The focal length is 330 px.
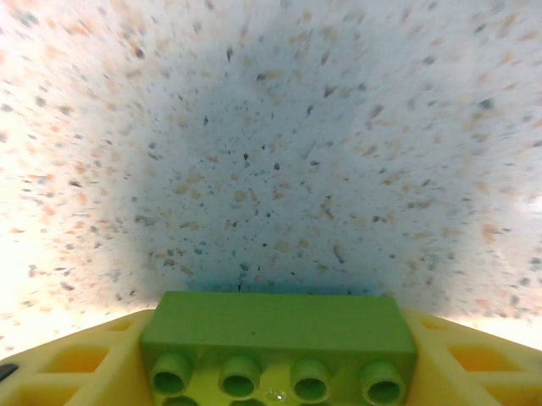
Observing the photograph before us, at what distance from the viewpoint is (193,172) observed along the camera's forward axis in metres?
0.09

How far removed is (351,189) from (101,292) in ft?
0.28

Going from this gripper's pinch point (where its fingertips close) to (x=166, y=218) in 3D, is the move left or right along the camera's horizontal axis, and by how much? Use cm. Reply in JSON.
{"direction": "left", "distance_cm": 3.2}

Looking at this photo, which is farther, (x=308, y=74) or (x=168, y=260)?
(x=168, y=260)

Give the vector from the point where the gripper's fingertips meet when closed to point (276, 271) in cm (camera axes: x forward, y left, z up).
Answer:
(0.5, 0.0, 1.5)

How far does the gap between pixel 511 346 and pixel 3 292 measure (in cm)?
14.3

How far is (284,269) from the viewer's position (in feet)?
0.32

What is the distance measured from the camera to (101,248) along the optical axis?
9.9 cm

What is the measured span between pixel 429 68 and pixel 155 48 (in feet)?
0.21

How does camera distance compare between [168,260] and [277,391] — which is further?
[168,260]

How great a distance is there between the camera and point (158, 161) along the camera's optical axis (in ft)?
0.29

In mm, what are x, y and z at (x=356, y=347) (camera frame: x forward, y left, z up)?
(74, -19, -32)

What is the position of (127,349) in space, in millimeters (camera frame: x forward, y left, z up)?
(70, 31, -30)

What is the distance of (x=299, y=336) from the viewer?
77 millimetres

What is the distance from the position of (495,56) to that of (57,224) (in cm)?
12.4

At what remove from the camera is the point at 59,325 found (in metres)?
0.11

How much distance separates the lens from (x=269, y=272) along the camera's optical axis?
3.88 inches

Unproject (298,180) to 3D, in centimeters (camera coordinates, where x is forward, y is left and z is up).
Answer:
(8.8, -0.7, 0.7)

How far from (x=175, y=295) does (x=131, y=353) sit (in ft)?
0.07

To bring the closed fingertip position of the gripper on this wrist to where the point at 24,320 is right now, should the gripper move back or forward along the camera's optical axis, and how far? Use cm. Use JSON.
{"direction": "forward", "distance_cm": 1.9}

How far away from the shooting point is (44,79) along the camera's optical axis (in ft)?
0.27

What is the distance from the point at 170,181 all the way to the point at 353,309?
2.32 inches

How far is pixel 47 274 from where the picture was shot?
0.342ft

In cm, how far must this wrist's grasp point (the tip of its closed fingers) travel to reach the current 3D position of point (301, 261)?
2.0

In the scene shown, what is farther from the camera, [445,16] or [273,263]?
[273,263]
